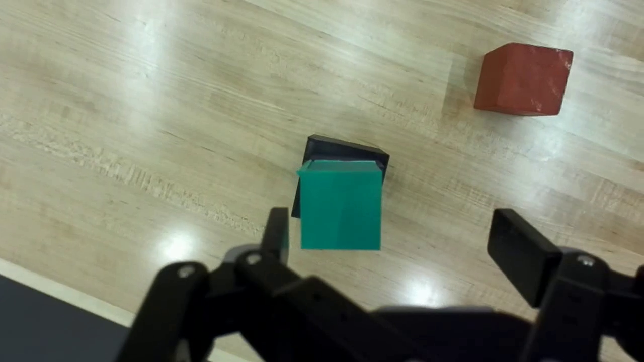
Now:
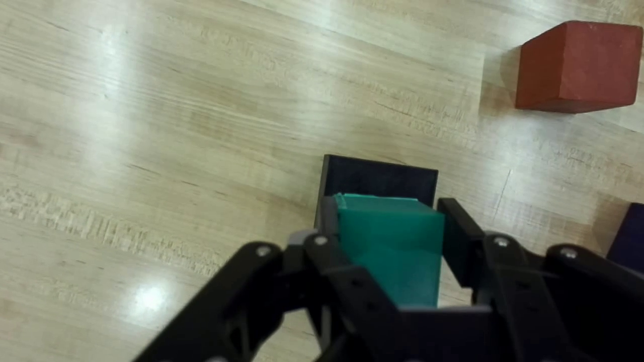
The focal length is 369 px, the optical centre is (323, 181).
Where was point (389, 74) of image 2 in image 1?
[370, 72]
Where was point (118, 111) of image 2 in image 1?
[155, 88]
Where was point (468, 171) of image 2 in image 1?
[428, 157]
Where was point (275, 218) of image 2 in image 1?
[271, 182]
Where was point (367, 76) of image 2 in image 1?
[352, 73]
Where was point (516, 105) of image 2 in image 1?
[474, 106]
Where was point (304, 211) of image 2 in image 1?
[293, 178]
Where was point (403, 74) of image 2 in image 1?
[382, 73]
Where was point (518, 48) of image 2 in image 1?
[481, 57]
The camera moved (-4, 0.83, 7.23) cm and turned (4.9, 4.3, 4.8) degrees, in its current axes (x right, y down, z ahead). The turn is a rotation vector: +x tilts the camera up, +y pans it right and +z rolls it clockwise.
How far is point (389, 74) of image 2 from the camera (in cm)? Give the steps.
Match in image 1: (370, 72)
Lens distortion: small
Corrected for the turn = (370, 72) rotated by (-4.9, -4.3, -4.8) degrees = (334, 104)
Shift in x = 334 − 389 = -55 px
Pixels from centre = 334 − 323 = 11 px
Depth = (focal length × move right − pixels from centre × move ahead) / shift = (369 × (-4) − 11 × 7.23) / (-55) = (-1476 − 79.53) / (-55) = -1555.53 / (-55) = 28.3 cm
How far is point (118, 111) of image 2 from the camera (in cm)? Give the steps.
Match in image 1: (155, 88)
Lens distortion: small
Corrected for the turn = (155, 88) rotated by (-4.9, -4.3, -4.8) degrees = (117, 134)
Shift in y = 134 − 111 = 23 px
Pixels from centre = 134 − 181 = -47 px
Depth = (focal length × move down − pixels from centre × move ahead) / shift = (369 × 0.83 − (-47) × 7.23) / 23 = (306.27 − (-339.81)) / 23 = 646.08 / 23 = 28.1 cm
